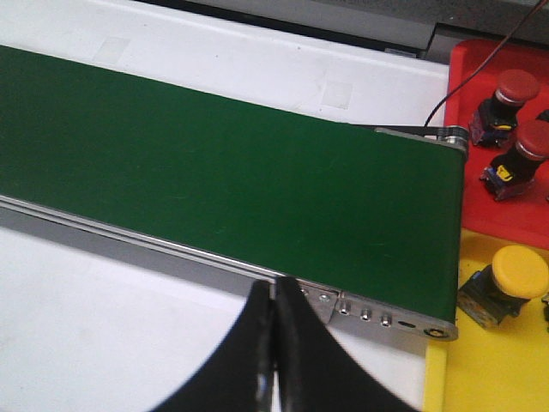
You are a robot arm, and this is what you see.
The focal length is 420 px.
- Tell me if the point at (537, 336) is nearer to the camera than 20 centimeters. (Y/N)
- N
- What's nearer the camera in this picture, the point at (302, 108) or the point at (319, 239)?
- the point at (319, 239)
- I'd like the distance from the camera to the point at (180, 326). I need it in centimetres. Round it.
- 34 centimeters
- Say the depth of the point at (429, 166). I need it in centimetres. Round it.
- 35 centimeters
